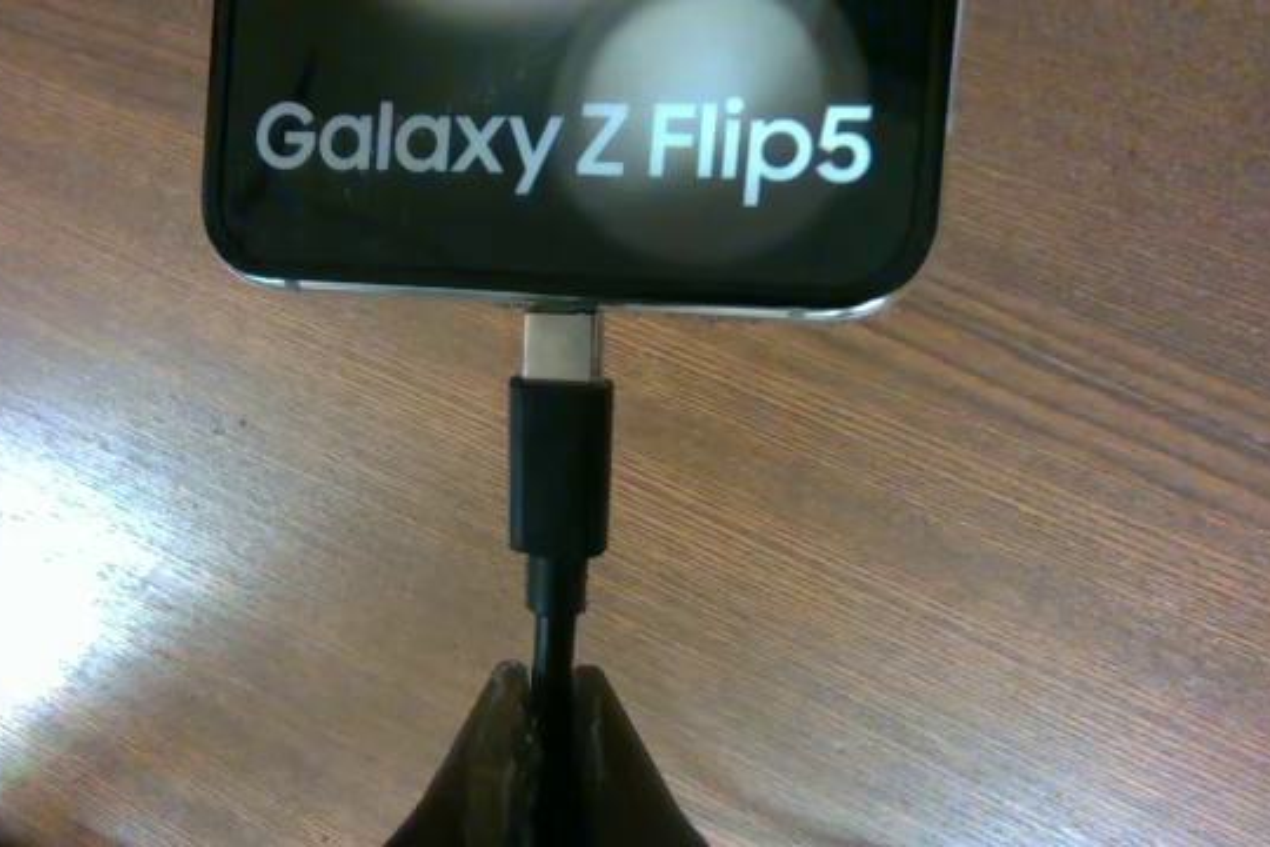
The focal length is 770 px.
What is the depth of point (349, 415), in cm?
28.7
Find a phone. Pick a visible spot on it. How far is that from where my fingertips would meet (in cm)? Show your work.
Where the fingertips would meet: at (557, 702), depth ~ 9.5 cm
Phone: at (664, 154), depth ~ 6.8 cm
Forward = object depth - fingertip depth = 6.8 - 9.5 = -2.7 cm
Right of the fingertips ~ 1.0 cm
Down from the fingertips ~ -5.9 cm
Total distance = sqrt(forward**2 + right**2 + down**2) = sqrt((-2.7)**2 + 1.0**2 + (-5.9)**2) = 6.6 cm
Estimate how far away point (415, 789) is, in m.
0.28
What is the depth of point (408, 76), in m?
0.07
